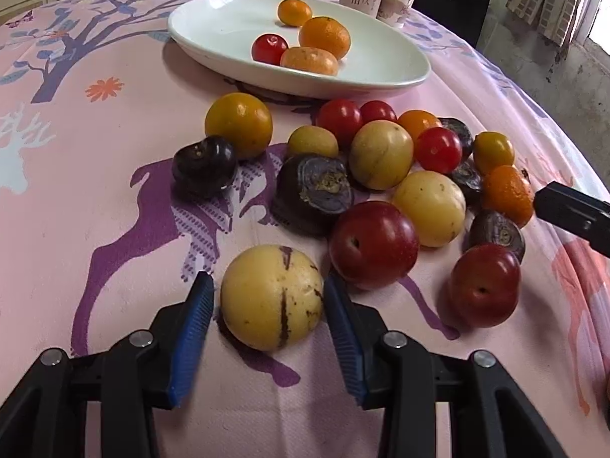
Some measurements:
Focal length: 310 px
Question: After a quarter turn clockwise, is the paper cup at (398, 0) below or above the pale yellow fruit at (272, 297)?
Answer: Below

Question: Cutting away the image from the bottom up, is the pale yellow fruit at (272, 297) gone before the paper cup at (398, 0)?
Answer: Yes

Question: With depth measured from the camera, does `depth(the pale yellow fruit at (272, 297)) > depth(the paper cup at (398, 0))` hold?
Answer: No

Question: Splitting the image with a vertical line between the pale yellow fruit at (272, 297) and the paper cup at (398, 0), is the pale yellow fruit at (272, 297) in the right or left part?
Answer: Left

Question: If the photo is revealed on screen with an upward wipe, which of the pale yellow fruit at (272, 297) or the paper cup at (398, 0) shows up first?
Answer: The pale yellow fruit

